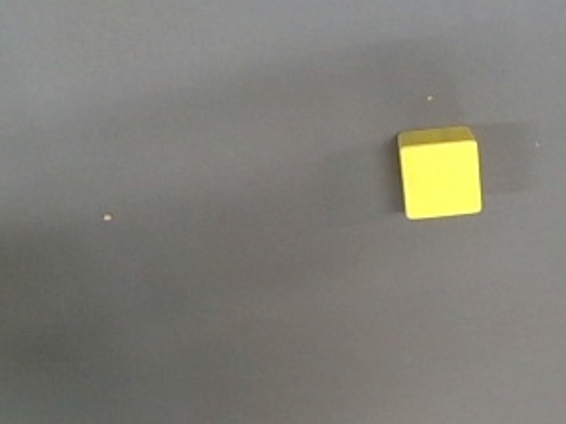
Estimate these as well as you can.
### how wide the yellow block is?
5.2 centimetres

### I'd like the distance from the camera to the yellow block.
46.7 centimetres

